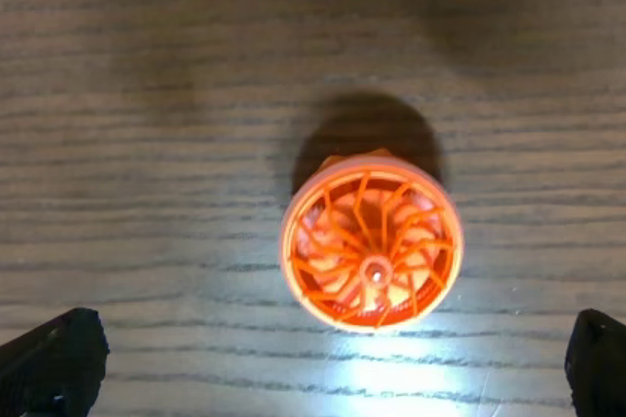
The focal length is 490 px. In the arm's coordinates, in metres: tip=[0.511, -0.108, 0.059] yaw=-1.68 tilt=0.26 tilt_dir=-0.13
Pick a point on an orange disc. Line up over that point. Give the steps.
Orange disc: pixel (372, 237)
Going straight down, the gripper lands at: (324, 254)
Gap right in the picture ~ 0.013 m
Gap up in the picture ~ 0.006 m
Picture right, in the arm's axes = (cos(yaw), sin(yaw)) = (cos(-1.68), sin(-1.68)) = (-0.109, -0.994)
Picture up, in the arm's axes = (-sin(yaw), cos(yaw)) = (0.994, -0.109)
Move = gap right * picture right + gap up * picture up = 0.013 * (-0.109, -0.994) + 0.006 * (0.994, -0.109) = (0.005, -0.014) m
New position = tip + move = (0.511, -0.108) + (0.005, -0.014) = (0.516, -0.122) m
Length of the move = sqrt(0.005**2 + (-0.014)**2) = 0.015 m
Lined up already (within 0.02 m)? 0.015 < 0.02, so yes
